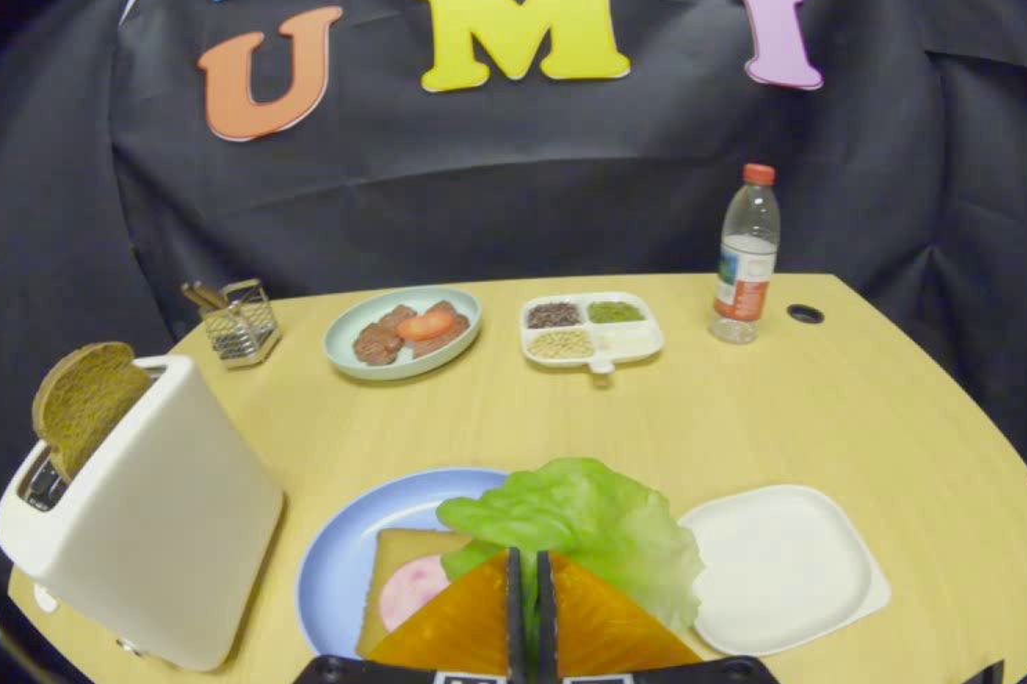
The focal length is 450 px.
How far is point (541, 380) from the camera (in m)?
0.464
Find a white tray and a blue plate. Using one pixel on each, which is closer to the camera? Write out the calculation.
White tray: pixel (626, 340), depth ≈ 49.9 cm
Blue plate: pixel (400, 506), depth ≈ 31.2 cm
Depths: 31.2 < 49.9
Closer: blue plate
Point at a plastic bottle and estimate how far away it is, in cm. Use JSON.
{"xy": [749, 225], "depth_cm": 42.1}
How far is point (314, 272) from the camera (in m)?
0.756
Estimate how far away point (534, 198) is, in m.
0.726
